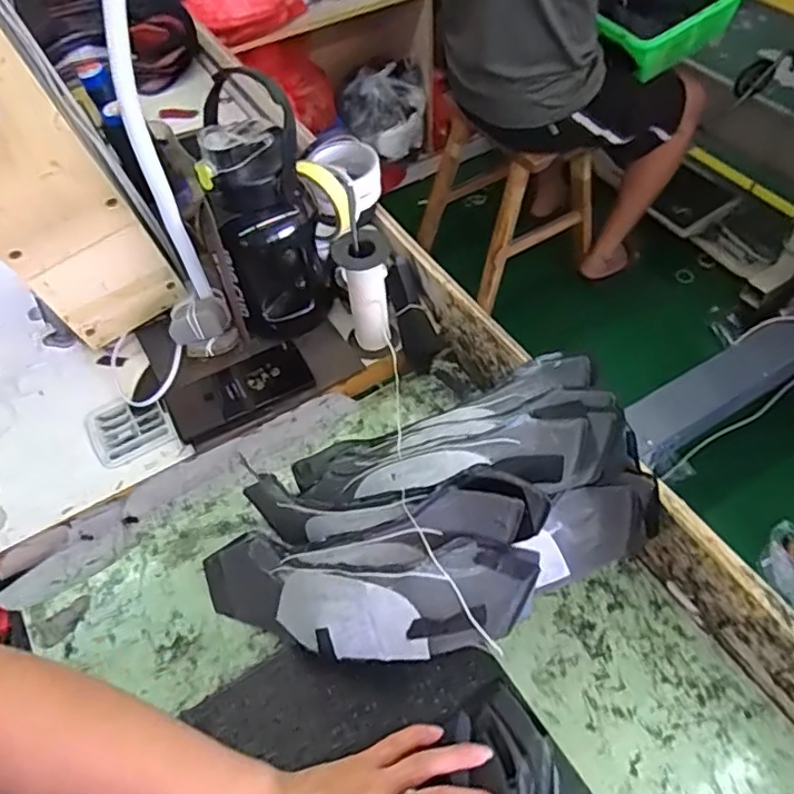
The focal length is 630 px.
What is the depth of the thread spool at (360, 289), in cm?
68.3
